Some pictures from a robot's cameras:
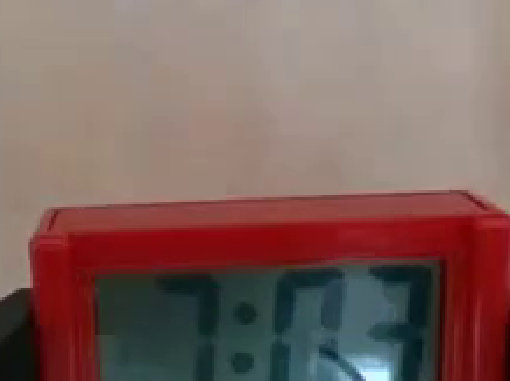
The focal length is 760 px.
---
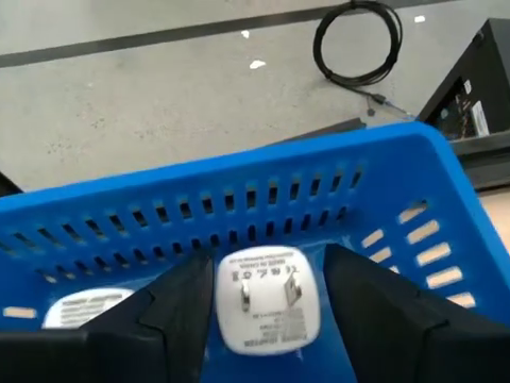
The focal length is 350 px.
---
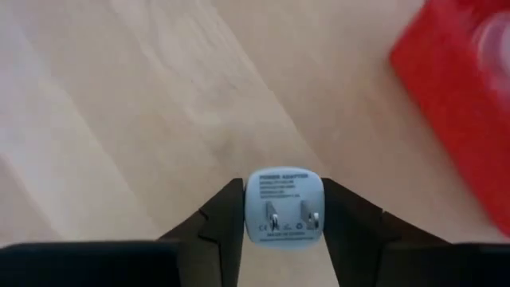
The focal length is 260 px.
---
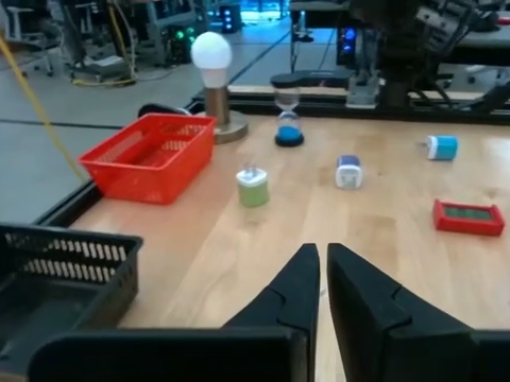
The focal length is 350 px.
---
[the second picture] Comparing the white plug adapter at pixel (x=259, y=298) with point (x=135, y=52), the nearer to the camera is the white plug adapter at pixel (x=259, y=298).
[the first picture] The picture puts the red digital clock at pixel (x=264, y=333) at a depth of 9 centimetres.
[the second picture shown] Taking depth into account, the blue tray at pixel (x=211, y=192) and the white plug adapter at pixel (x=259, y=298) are 3 centimetres apart.
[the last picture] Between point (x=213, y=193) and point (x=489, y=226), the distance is 30 centimetres.
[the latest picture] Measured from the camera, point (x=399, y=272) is 29 centimetres away.
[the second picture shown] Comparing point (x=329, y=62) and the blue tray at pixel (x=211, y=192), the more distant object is point (x=329, y=62).
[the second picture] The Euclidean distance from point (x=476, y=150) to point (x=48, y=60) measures 151 centimetres.
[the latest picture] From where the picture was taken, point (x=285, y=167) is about 47 centimetres away.
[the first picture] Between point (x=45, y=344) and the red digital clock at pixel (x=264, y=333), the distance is 3 centimetres.
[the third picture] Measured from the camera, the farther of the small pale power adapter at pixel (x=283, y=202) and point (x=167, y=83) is point (x=167, y=83).
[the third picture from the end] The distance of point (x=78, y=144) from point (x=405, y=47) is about 125 centimetres.
